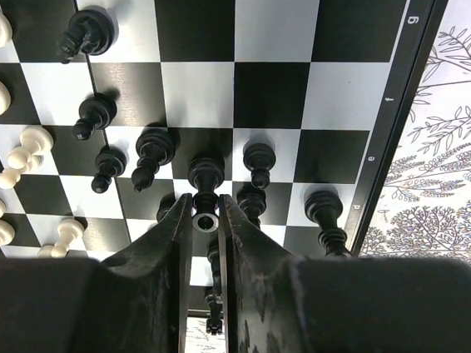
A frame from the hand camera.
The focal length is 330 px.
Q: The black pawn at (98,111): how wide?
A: About 1.5 cm across.
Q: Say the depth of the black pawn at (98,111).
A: I'd say 14.9 cm.
